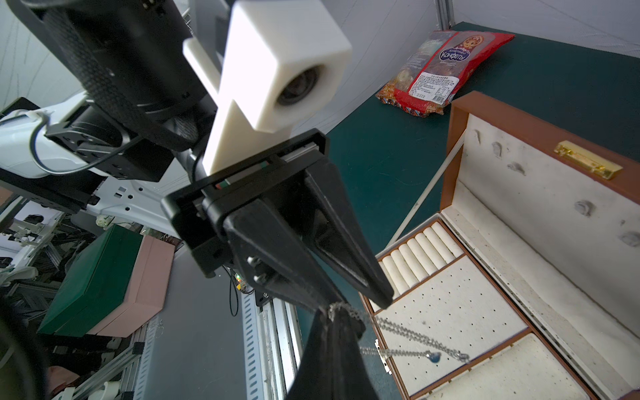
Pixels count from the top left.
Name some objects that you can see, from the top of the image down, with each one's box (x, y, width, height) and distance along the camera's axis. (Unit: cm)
- red snack bag: [376, 31, 139, 86], 52.5 cm
- brown jewelry box: [362, 92, 278, 308], 26.3 cm
- green box: [38, 225, 105, 112], 57.0 cm
- pink box: [88, 236, 87, 101], 64.8 cm

